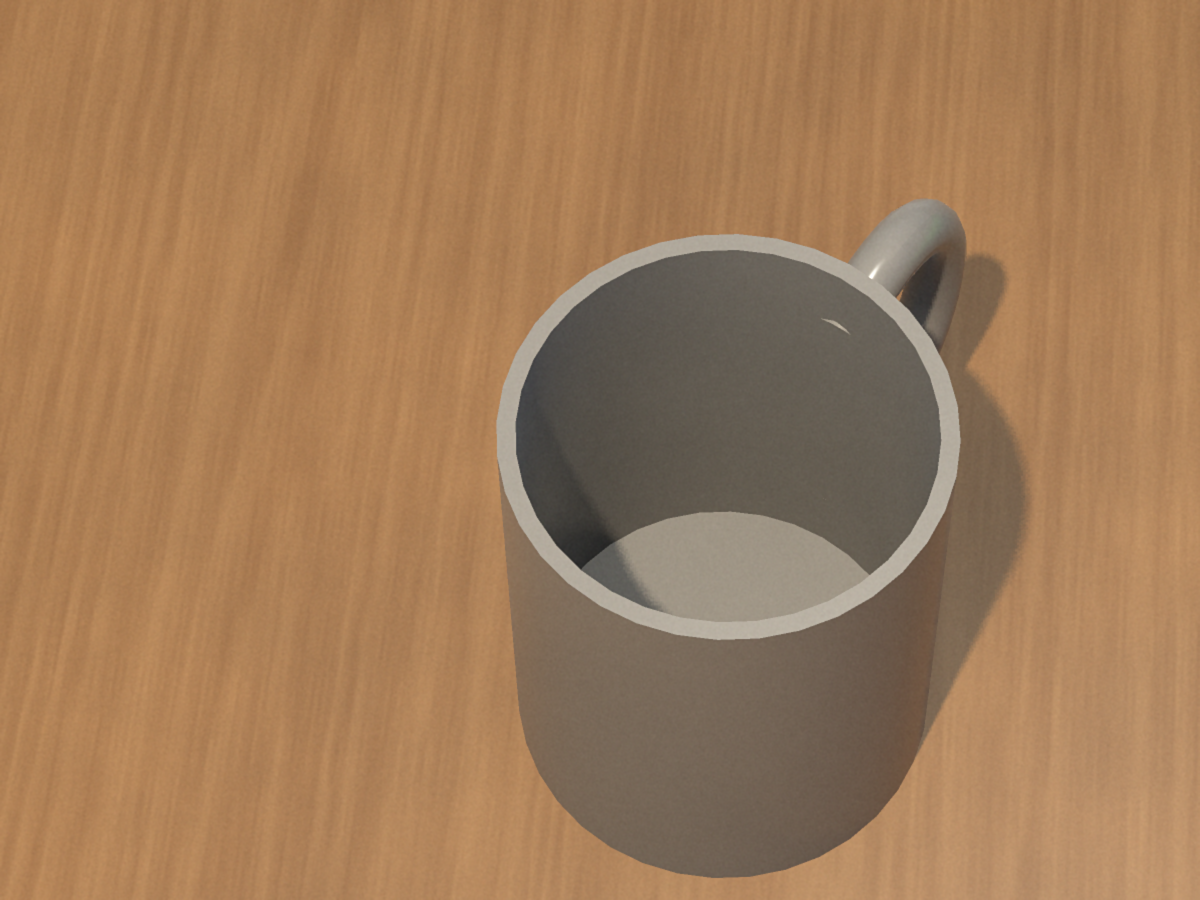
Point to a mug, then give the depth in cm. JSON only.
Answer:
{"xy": [733, 505], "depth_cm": 71.0}

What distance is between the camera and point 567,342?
0.636m

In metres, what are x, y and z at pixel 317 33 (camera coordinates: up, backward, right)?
(0.081, -0.770, -0.055)

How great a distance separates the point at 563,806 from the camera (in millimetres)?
689

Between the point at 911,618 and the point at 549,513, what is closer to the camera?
the point at 911,618

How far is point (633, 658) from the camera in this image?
0.613 metres

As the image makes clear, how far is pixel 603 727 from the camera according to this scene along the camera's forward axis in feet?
2.108

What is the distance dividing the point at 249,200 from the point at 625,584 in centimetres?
11.1

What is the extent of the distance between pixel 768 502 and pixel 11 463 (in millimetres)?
140

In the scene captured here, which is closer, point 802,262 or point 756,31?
point 802,262

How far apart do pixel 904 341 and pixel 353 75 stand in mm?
177

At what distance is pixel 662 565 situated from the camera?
707 mm

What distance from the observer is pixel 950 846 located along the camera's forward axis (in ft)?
2.246

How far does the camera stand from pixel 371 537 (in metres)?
0.716

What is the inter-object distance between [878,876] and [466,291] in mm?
140

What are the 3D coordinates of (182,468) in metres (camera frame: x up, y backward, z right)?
(-0.003, -0.723, -0.077)

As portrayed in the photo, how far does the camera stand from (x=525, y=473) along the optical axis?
64.3 cm

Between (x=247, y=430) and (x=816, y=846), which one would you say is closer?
(x=816, y=846)
